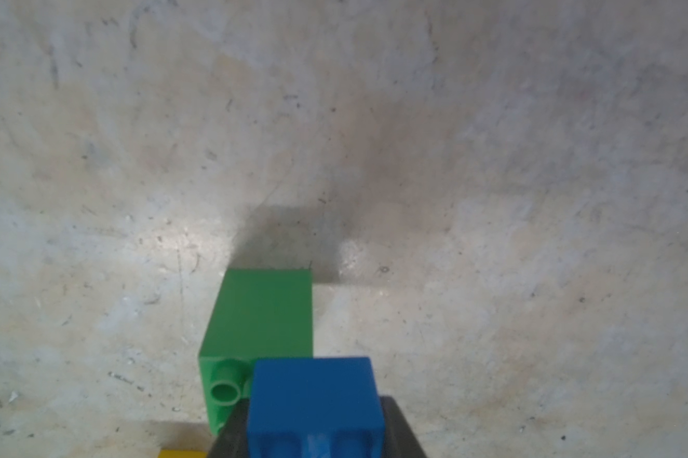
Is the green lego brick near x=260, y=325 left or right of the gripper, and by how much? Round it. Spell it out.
left by two centimetres

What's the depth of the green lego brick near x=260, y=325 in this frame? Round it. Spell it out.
eleven centimetres

